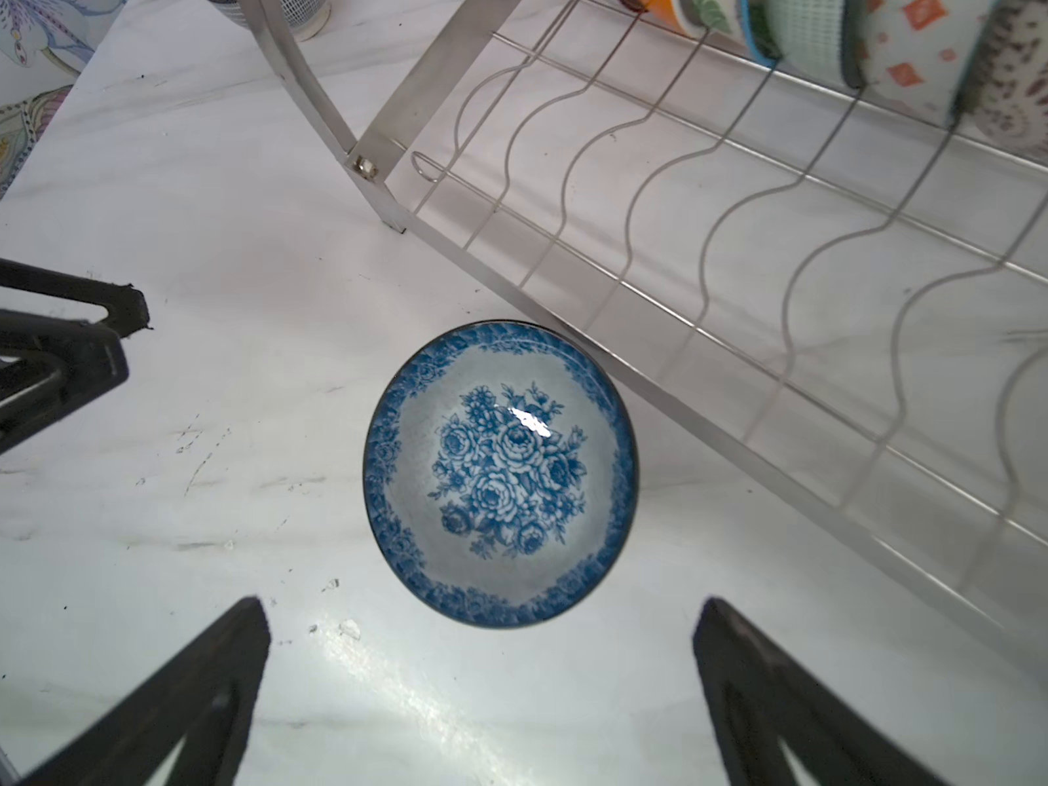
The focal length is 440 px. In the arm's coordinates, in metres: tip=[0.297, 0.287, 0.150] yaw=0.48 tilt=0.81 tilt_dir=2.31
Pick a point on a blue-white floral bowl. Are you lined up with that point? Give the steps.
Blue-white floral bowl: pixel (500, 473)
Spot straight below the gripper: (538, 568)
Gap right in the picture ≈ -0.018 m
Gap up in the picture ≈ 0.041 m
Picture right, in the arm's axes = (cos(yaw), sin(yaw)) = (cos(0.48), sin(0.48)) = (0.887, 0.462)
Picture up, in the arm's axes = (-sin(yaw), cos(yaw)) = (-0.462, 0.887)
Move = gap right × picture right + gap up × picture up = -0.018 × (0.887, 0.462) + 0.041 × (-0.462, 0.887) = (-0.035, 0.028) m
Goal = tip + move = (0.297, 0.287) + (-0.035, 0.028) = (0.262, 0.315) m
Distance to move = √((-0.035)² + 0.028²) = 0.045 m
Lined up (within 0.02 m)? 0.045 ≥ 0.02, so no
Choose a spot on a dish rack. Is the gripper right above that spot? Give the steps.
Dish rack: pixel (371, 168)
Spot straight below the gripper: (538, 568)
Gap right in the picture ≈ -0.075 m
Gap up in the picture ≈ 0.189 m
Picture right, in the arm's axes = (cos(yaw), sin(yaw)) = (cos(0.48), sin(0.48)) = (0.887, 0.462)
Picture up, in the arm's axes = (-sin(yaw), cos(yaw)) = (-0.462, 0.887)
Move = gap right × picture right + gap up × picture up = -0.075 × (0.887, 0.462) + 0.189 × (-0.462, 0.887) = (-0.154, 0.133) m
Goal = tip + move = (0.297, 0.287) + (-0.154, 0.133) = (0.143, 0.420) m
Distance to move = √((-0.154)² + 0.133²) = 0.203 m
Lined up (within 0.02 m)? 0.203 ≥ 0.02, so no
